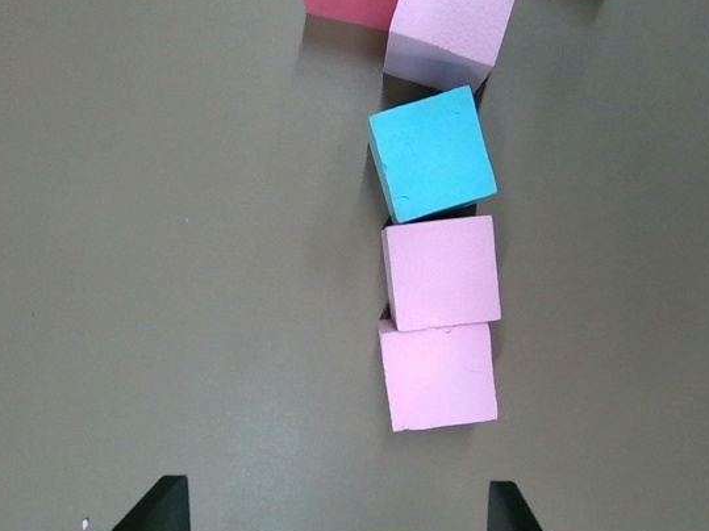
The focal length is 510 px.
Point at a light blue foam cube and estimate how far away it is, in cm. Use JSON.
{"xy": [426, 143], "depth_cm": 28.4}
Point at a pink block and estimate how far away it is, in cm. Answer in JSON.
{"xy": [441, 272], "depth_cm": 28.9}
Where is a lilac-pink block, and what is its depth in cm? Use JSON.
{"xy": [438, 368], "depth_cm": 29.9}
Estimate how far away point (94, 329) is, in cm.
35.3
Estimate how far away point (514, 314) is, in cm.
35.6
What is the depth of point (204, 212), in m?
0.344
